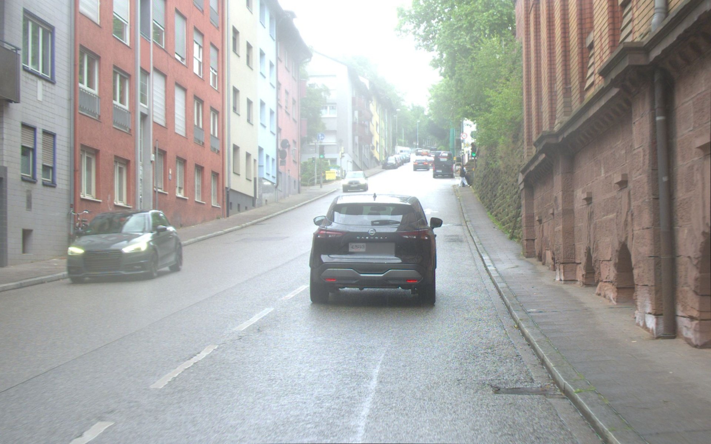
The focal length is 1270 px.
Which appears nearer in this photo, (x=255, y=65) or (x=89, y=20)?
(x=89, y=20)

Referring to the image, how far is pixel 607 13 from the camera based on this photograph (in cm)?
1795

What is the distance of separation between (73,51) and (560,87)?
14154 mm

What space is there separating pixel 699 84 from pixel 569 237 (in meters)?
9.57

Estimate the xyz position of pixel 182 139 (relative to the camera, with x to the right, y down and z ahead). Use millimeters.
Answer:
(-6207, -2828, 46199)

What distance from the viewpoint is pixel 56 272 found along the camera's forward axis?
26566mm

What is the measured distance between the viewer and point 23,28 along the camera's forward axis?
29423mm

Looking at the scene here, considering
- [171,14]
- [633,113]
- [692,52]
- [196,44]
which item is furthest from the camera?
[196,44]

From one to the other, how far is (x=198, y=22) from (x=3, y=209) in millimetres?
22156

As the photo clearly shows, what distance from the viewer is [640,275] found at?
16.5 m

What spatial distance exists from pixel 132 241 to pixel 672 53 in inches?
591

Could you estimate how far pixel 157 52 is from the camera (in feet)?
138

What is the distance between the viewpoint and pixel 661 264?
12955 mm

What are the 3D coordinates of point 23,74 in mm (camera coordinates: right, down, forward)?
(-7430, -3218, 28635)

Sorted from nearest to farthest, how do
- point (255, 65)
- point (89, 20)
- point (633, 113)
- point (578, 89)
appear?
point (633, 113), point (578, 89), point (89, 20), point (255, 65)

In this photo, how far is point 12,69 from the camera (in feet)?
91.4

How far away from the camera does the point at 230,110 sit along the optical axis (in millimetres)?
56258

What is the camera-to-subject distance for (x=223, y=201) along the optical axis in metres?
54.0

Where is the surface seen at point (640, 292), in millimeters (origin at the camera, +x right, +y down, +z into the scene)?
(3740, 971, 16544)

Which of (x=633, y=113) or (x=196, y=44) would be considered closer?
(x=633, y=113)

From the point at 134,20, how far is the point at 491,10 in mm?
40517

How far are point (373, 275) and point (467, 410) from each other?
26.1ft

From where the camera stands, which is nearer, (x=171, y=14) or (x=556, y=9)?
(x=556, y=9)
